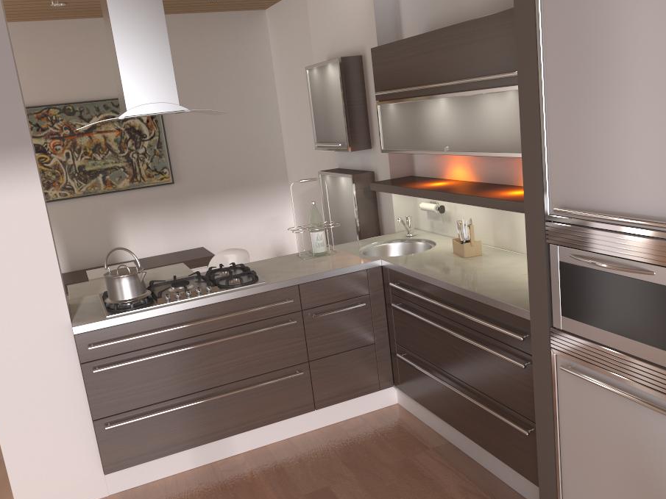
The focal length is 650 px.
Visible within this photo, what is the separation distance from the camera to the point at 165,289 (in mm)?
3295

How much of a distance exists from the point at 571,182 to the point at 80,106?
4.69 m

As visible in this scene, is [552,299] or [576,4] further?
[552,299]

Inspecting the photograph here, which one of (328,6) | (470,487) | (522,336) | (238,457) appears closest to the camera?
(522,336)

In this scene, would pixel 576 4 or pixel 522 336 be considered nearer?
pixel 576 4

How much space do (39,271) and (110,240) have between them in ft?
9.85

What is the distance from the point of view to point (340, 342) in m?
3.54

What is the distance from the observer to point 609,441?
2147 millimetres

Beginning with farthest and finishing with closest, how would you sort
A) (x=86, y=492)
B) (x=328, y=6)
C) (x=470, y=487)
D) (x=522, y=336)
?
1. (x=328, y=6)
2. (x=86, y=492)
3. (x=470, y=487)
4. (x=522, y=336)

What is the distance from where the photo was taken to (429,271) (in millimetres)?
3203

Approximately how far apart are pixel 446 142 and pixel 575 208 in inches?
47.9

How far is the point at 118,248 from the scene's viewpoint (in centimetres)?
317

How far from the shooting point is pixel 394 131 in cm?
368

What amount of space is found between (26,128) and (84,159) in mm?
2955

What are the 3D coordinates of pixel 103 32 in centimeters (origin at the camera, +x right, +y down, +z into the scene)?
(-195, -185, 562)

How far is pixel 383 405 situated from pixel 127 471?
4.71 ft

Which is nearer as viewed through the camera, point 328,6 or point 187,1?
point 328,6

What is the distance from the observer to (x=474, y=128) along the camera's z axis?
299 cm

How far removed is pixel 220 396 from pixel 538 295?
1.71 metres

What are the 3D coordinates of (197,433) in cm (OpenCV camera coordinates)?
(-68, 93, 330)

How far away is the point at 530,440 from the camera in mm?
2607

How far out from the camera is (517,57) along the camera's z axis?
220cm

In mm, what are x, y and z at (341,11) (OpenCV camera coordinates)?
(55, -1588, 4365)
